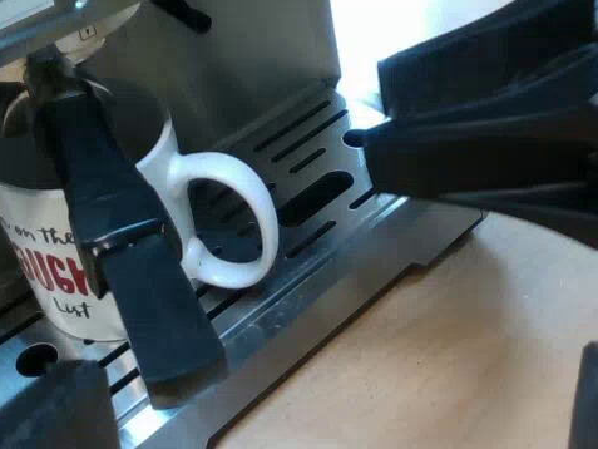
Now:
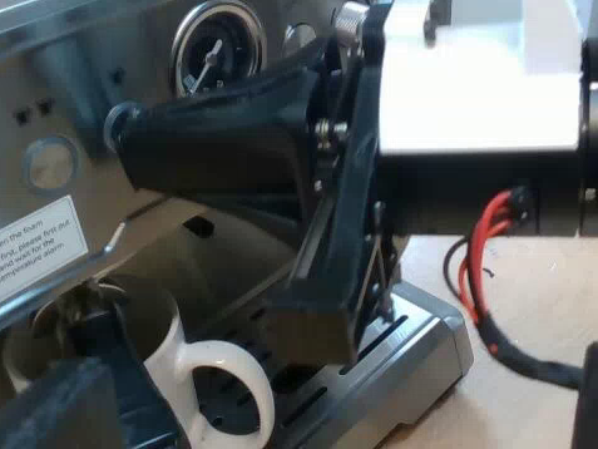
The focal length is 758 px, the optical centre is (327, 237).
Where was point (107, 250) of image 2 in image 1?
[78, 6]
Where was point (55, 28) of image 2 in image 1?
out of view
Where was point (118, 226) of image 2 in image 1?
out of view
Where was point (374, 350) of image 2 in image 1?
hidden
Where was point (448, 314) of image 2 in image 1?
hidden
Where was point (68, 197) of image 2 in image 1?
out of view
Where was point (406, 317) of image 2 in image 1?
hidden
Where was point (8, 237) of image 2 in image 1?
out of view
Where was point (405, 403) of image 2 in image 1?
[419, 242]
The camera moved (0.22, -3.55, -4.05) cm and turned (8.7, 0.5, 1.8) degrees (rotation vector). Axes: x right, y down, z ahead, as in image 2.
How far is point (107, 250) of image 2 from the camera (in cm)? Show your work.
In image 1: (78, 6)
Lens distortion: small
Corrected for the turn = (78, 6) rotated by (-8.7, -0.5, -1.8) degrees = (74, 134)
Shift in y = 134 - 250 = -116 px
Pixels from centre = 134 - 237 = -103 px
Depth = (focal length × move down - pixels from centre × move ahead) / shift = (758 × (-3.55) - (-103) × (-4.05)) / (-116) = (-2690.9 - 417.15) / (-116) = -3108.05 / (-116) = 26.8 cm
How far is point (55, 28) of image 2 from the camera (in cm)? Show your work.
In image 1: out of view, so can't triangulate
Depth ≈ 22.8 cm
